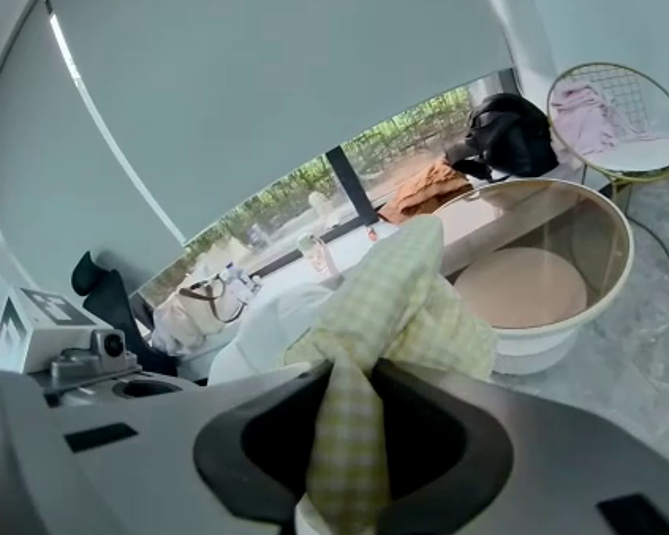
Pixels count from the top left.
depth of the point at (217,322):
44.2 inches
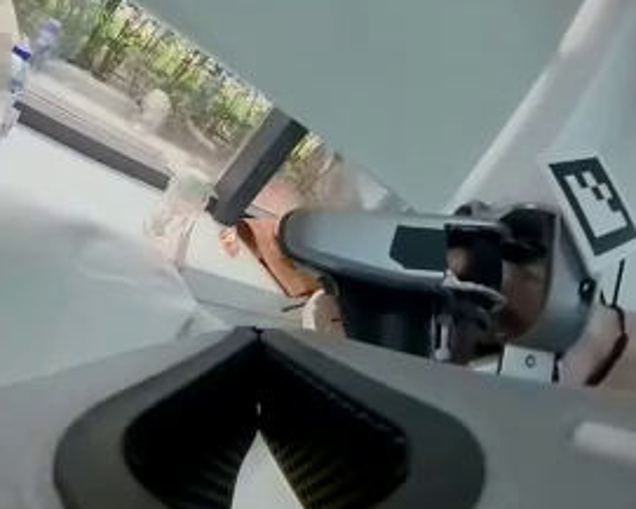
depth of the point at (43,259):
18.1 inches
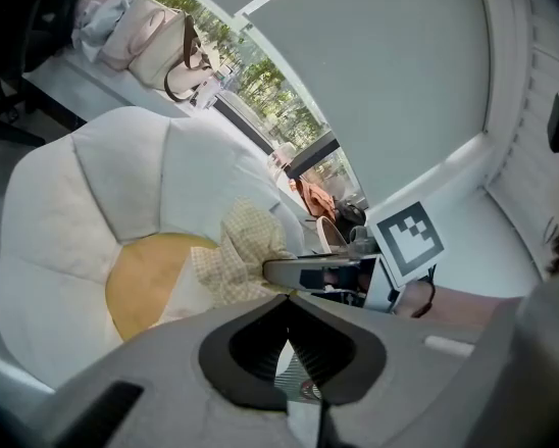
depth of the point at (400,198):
52.5 inches
